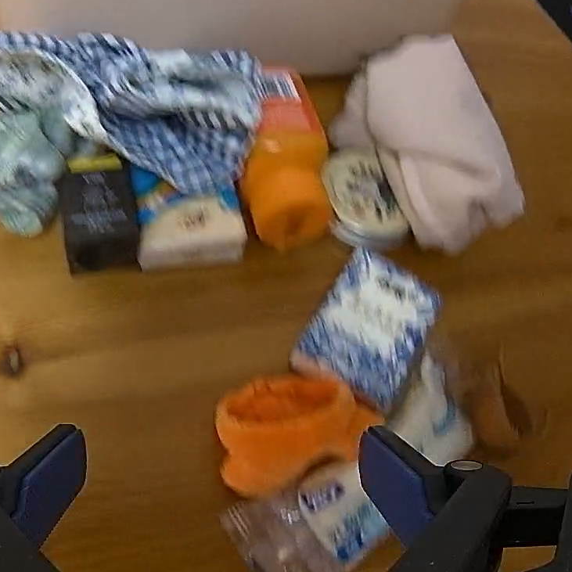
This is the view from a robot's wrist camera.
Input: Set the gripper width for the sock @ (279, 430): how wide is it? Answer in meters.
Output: Probably around 0.061 meters.
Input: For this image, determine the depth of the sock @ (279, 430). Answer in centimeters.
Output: Maybe 23.2 centimeters.
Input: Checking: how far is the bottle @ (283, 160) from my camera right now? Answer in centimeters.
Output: I'd say 26.7 centimeters.
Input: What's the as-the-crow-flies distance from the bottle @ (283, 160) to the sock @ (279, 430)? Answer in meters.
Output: roughly 0.123 meters
